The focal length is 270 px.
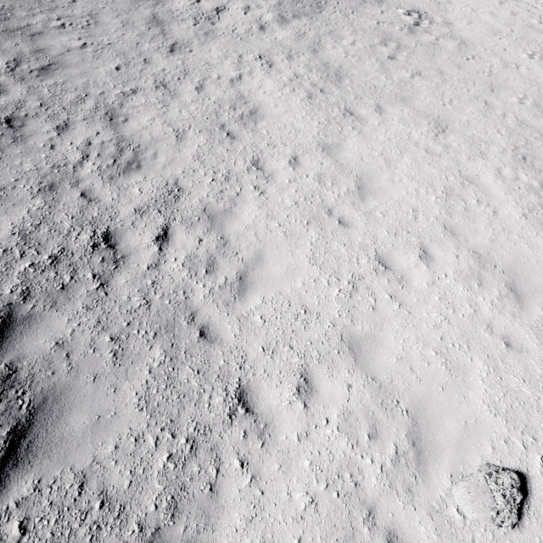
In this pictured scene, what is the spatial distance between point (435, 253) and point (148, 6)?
1354 cm

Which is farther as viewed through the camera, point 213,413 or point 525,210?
point 525,210

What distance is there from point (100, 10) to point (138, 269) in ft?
34.4

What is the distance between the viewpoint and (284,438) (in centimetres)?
434

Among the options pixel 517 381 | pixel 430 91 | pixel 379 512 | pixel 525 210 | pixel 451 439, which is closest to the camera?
pixel 379 512

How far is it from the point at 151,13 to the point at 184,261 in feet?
35.4

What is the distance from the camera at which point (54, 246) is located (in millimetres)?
5215

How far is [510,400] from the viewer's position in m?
4.88

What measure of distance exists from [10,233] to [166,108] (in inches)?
206

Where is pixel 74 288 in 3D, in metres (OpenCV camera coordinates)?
(-3.55, 0.31, 4.89)

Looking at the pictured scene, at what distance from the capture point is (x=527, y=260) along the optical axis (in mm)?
6461

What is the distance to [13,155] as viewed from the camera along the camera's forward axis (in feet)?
19.7

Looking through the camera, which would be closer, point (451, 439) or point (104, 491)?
point (104, 491)

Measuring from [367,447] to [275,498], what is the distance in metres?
1.62

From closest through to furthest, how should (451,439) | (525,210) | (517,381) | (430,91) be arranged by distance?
(451,439) → (517,381) → (525,210) → (430,91)

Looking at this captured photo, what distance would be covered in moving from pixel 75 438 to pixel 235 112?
875 centimetres

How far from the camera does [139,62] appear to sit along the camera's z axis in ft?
28.4

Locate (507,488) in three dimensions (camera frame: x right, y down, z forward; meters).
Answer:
(3.58, 3.28, 4.11)

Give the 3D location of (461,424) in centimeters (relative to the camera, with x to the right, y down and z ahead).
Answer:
(324, 261, 463)

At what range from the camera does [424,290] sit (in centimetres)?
590

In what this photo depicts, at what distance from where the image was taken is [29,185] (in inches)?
226

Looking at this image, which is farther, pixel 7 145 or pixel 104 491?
pixel 7 145

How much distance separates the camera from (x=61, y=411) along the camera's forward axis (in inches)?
156
